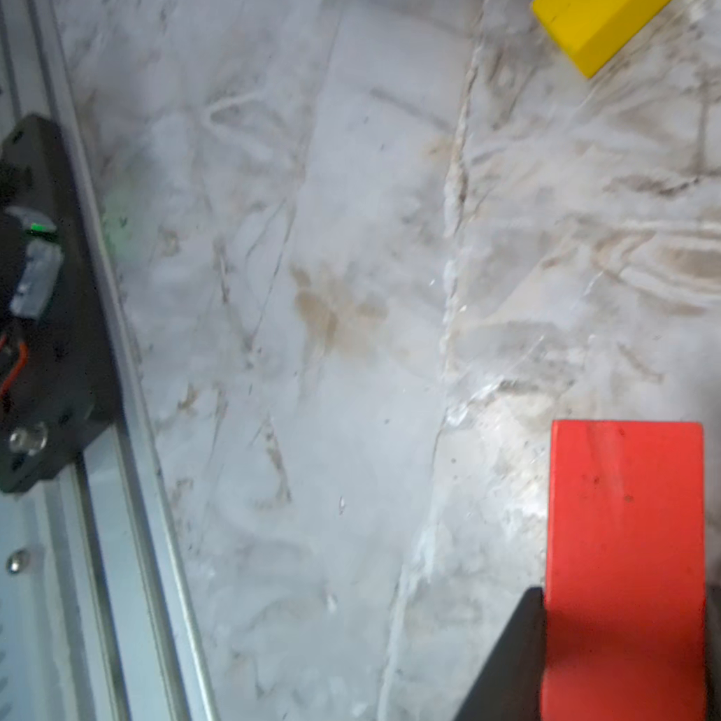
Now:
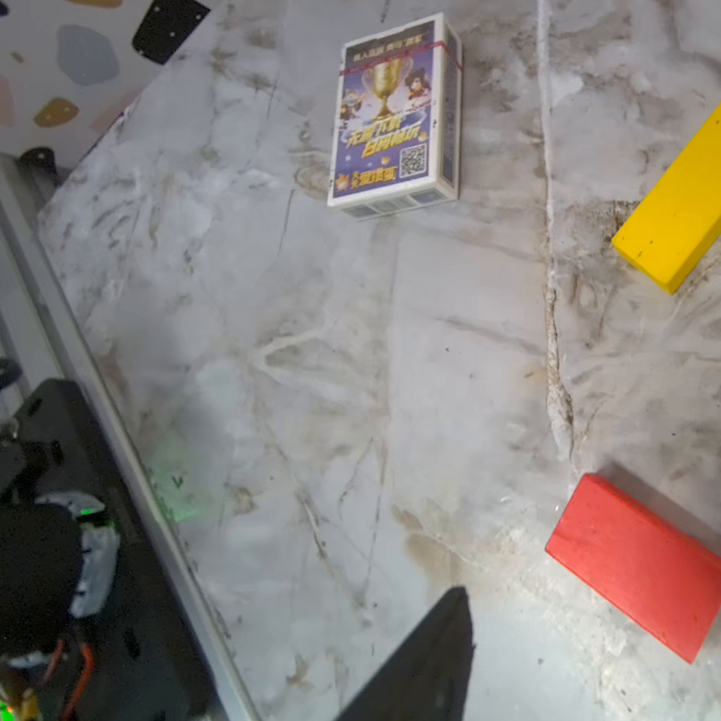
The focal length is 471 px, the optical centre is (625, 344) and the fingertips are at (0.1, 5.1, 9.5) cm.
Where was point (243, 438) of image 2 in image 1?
[180, 188]
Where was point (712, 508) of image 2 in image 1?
[576, 300]
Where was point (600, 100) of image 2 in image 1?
out of view
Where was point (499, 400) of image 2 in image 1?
[402, 173]
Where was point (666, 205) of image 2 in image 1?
out of view
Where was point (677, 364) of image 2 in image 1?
[577, 153]
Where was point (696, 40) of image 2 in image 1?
out of view
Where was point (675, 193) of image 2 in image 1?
out of view
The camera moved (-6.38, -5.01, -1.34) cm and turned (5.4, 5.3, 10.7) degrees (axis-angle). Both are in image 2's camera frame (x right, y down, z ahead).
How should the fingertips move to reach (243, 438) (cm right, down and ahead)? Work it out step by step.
In image 1: (180, 188)
Lens distortion: small
Corrected for the turn = (180, 188) rotated by (-5.4, -5.3, -10.7) degrees = (80, 318)
Disparity in x = 80 - 243 = -163 px
Pixels from centre = 80 - 625 = -545 px
Depth = (focal length · move right - pixels from centre · move ahead) / disparity = (471 · (-6.38) - (-545) · (-1.34)) / (-163) = (-3004.98 - 730.3) / (-163) = -3735.28 / (-163) = 22.9 cm
Right of the camera ≈ -18.6 cm
Down from the camera ≈ 4.3 cm
From the fingertips = (right, down, depth) - fingertips = (-18.6, 4.3, 22.9) - (0.1, 5.1, 9.5) = (-18.7, -0.8, 13.4) cm
Would closing now pinch that exact spot? no
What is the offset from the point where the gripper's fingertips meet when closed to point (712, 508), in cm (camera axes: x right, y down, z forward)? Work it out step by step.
In image 1: (576, 300)
Lens distortion: small
Corrected for the turn = (576, 300) rotated by (-5.4, -5.3, -10.7) degrees = (529, 358)
Disparity in x = 529 - 712 = -183 px
Pixels from centre = 529 - 625 = -96 px
Depth = (focal length · move right - pixels from centre · move ahead) / disparity = (471 · (-6.38) - (-96) · (-1.34)) / (-183) = (-3004.98 - 128.64) / (-183) = -3133.62 / (-183) = 17.1 cm
Right of the camera ≈ 3.2 cm
Down from the camera ≈ 5.6 cm
From the fingertips = (right, down, depth) - fingertips = (3.2, 5.6, 17.1) - (0.1, 5.1, 9.5) = (3.1, 0.5, 7.6) cm
Would closing now pinch that exact spot? no
